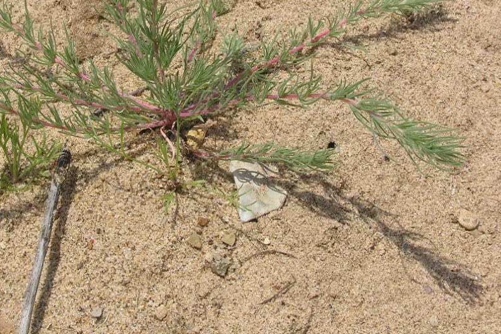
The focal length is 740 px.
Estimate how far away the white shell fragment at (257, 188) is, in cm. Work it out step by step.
Edge pixels: (246, 161), (246, 222)
True size ≈ 4.3 cm
Size in the image = 222 - 161 = 61 px
Depth = focal length · true size / size in the image = 740 · 4.3 / 61 = 52.2 cm
